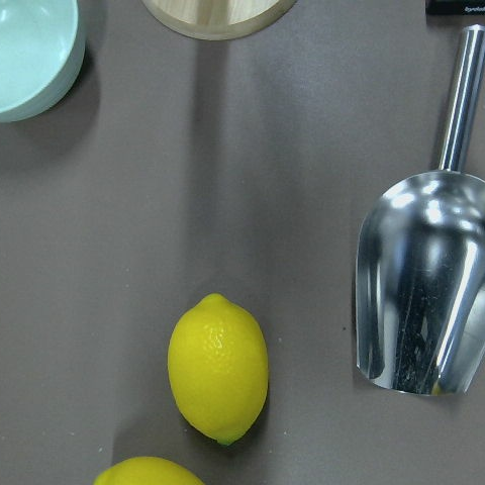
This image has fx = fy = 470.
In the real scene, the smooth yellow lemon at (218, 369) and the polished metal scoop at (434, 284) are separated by 5.9 inches, point to point.
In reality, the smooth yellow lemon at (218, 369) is 2.8 inches wide.
